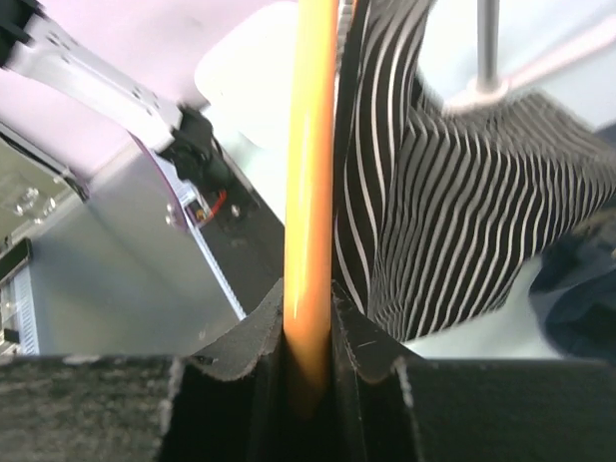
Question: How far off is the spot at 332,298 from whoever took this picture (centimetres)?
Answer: About 11.1 cm from the camera.

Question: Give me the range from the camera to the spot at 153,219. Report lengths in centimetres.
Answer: Around 72.3 cm.

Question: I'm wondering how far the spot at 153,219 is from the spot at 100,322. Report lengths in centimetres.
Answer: About 20.1 cm, straight-line.

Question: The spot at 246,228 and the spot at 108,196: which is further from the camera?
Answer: I think the spot at 108,196.

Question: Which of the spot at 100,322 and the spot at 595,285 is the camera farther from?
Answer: the spot at 100,322

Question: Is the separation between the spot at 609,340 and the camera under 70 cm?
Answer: yes

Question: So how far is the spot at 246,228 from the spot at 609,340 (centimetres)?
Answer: Best guess: 47.4 cm.

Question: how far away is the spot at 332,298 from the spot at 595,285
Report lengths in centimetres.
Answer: Approximately 35.1 cm.

